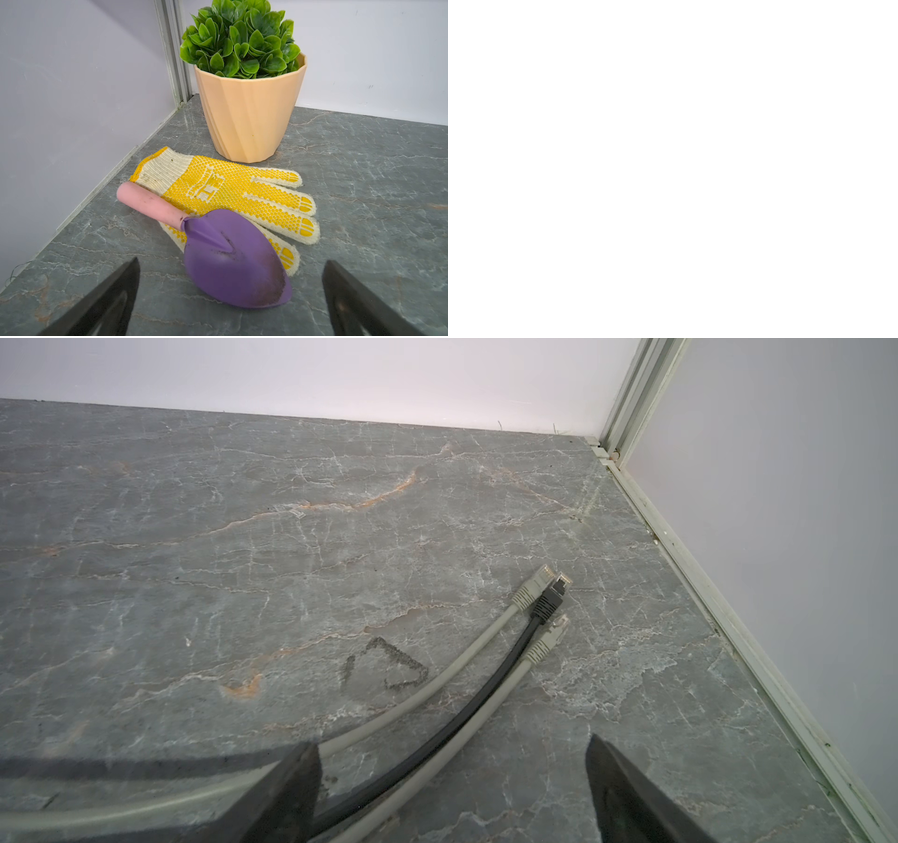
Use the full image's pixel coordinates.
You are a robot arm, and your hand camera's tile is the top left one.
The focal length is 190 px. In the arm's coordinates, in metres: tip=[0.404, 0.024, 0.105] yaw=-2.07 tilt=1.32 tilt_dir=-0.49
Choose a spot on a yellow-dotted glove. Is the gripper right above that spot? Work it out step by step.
Yellow-dotted glove: pixel (231, 192)
Where the gripper would land: (227, 323)
Offset right in the picture ≈ 0.006 m
Offset up in the picture ≈ 0.122 m
Picture right, in the arm's axes = (cos(yaw), sin(yaw)) = (cos(-2.07), sin(-2.07)) = (-0.479, -0.878)
Picture up, in the arm's axes = (-sin(yaw), cos(yaw)) = (0.878, -0.479)
Move = offset right × picture right + offset up × picture up = 0.006 × (-0.479, -0.878) + 0.122 × (0.878, -0.479) = (0.104, -0.064) m
Goal = tip + move = (0.404, 0.024) + (0.104, -0.064) = (0.508, -0.040) m
Distance to move = √(0.104² + (-0.064)²) = 0.122 m
Lined up (within 0.02 m)? 0.122 ≥ 0.02, so no
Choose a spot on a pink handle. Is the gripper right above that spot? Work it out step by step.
Pink handle: pixel (153, 205)
Where the gripper would land: (227, 323)
Offset right in the picture ≈ -0.080 m
Offset up in the picture ≈ 0.094 m
Picture right, in the arm's axes = (cos(yaw), sin(yaw)) = (cos(-2.07), sin(-2.07)) = (-0.479, -0.878)
Picture up, in the arm's axes = (-sin(yaw), cos(yaw)) = (0.878, -0.479)
Move = offset right × picture right + offset up × picture up = -0.080 × (-0.479, -0.878) + 0.094 × (0.878, -0.479) = (0.121, 0.025) m
Goal = tip + move = (0.404, 0.024) + (0.121, 0.025) = (0.525, 0.049) m
Distance to move = √(0.121² + 0.025²) = 0.124 m
Lined up (within 0.02 m)? 0.124 ≥ 0.02, so no
